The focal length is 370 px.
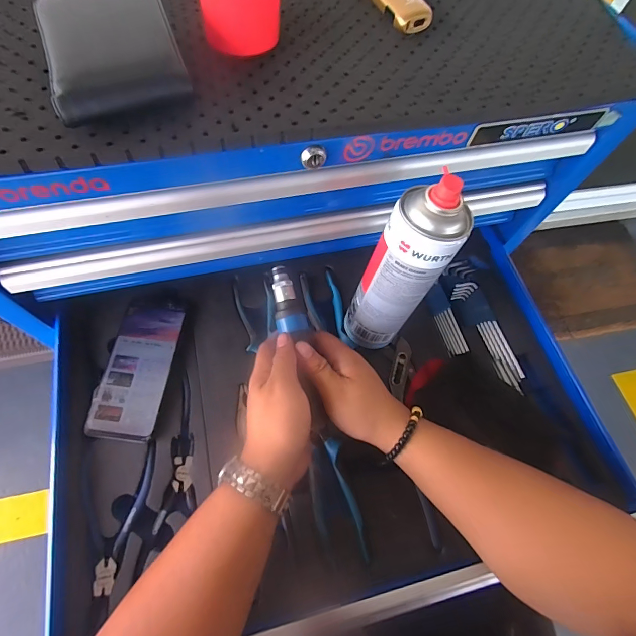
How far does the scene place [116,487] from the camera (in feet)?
1.23

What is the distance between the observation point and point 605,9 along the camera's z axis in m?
0.38

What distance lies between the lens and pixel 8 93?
0.26 metres

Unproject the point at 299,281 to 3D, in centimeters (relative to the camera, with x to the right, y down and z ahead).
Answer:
(-2.6, -5.0, 49.4)

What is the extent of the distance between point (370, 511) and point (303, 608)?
107mm

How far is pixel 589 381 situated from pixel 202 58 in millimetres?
1433

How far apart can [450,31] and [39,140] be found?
0.36 meters

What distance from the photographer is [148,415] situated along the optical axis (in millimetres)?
397

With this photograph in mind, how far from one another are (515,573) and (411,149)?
1.229ft

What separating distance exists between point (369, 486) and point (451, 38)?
0.45m

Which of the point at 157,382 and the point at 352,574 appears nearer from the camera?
the point at 352,574

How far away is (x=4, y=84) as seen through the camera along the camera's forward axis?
0.851 feet

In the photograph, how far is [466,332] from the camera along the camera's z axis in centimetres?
49.4

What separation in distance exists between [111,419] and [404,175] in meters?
0.39

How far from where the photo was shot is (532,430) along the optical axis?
43.7 cm

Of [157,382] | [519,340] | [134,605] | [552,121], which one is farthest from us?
[519,340]

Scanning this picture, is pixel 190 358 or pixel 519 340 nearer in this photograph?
pixel 190 358

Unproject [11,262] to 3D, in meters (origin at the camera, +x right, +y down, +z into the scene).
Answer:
(-0.302, -0.055, 0.347)

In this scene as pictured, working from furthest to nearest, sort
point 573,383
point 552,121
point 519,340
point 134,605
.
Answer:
point 519,340 → point 573,383 → point 552,121 → point 134,605

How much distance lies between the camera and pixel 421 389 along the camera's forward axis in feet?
1.45

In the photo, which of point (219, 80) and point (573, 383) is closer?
point (219, 80)

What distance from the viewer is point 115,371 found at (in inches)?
16.27

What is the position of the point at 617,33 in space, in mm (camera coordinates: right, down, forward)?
(284, -271, 365)
